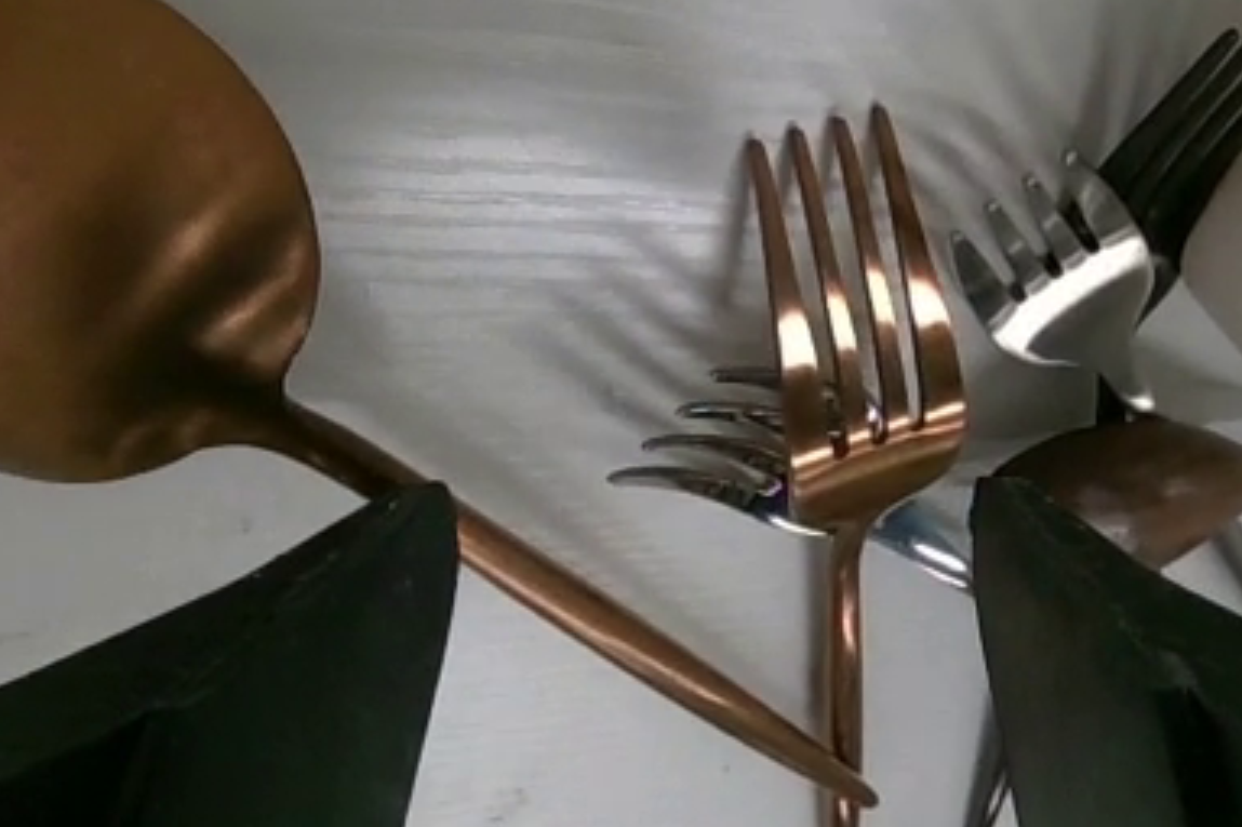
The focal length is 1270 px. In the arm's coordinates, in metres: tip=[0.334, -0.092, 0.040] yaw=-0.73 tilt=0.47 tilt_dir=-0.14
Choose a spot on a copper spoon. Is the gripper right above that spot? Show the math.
Copper spoon: pixel (24, 202)
Going straight down, the gripper lands at: (627, 373)
Error right in the image ≈ -0.059 m
Error up in the image ≈ 0.045 m
Image right, in the arm's axes = (cos(yaw), sin(yaw)) = (cos(-0.73), sin(-0.73)) = (0.745, -0.667)
Image up, in the arm's axes = (-sin(yaw), cos(yaw)) = (0.667, 0.745)
Move = error right × image right + error up × image up = -0.059 × (0.745, -0.667) + 0.045 × (0.667, 0.745) = (-0.014, 0.073) m
Goal = tip + move = (0.334, -0.092) + (-0.014, 0.073) = (0.320, -0.019) m
Length of the move = √((-0.014)² + 0.073²) = 0.074 m
Lined up (within 0.02 m)? 0.074 ≥ 0.02, so no
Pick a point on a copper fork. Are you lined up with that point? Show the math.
Copper fork: pixel (867, 442)
Going straight down, the gripper lands at: (627, 373)
Error right in the image ≈ 0.029 m
Error up in the image ≈ -0.010 m
Image right, in the arm's axes = (cos(yaw), sin(yaw)) = (cos(-0.73), sin(-0.73)) = (0.745, -0.667)
Image up, in the arm's axes = (-sin(yaw), cos(yaw)) = (0.667, 0.745)
Move = error right × image right + error up × image up = 0.029 × (0.745, -0.667) + (-0.010) × (0.667, 0.745) = (0.015, -0.027) m
Goal = tip + move = (0.334, -0.092) + (0.015, -0.027) = (0.349, -0.119) m
Length of the move = √(0.015² + (-0.027)²) = 0.031 m
Lined up (within 0.02 m)? 0.031 ≥ 0.02, so no
